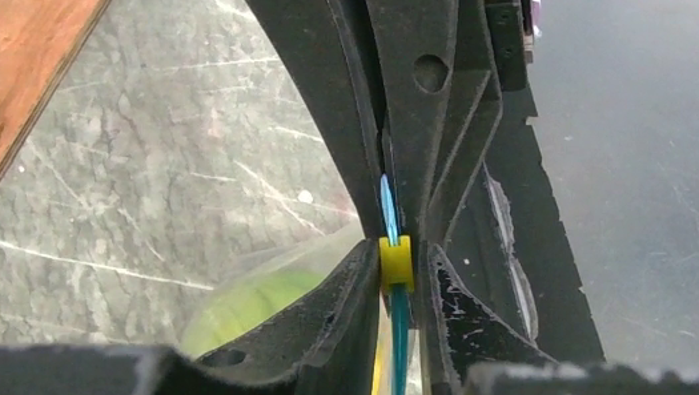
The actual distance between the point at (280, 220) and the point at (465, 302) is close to 31.6 cm.
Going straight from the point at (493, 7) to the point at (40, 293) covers 33.3 cm.
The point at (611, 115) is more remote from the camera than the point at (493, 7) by 33.2 cm.
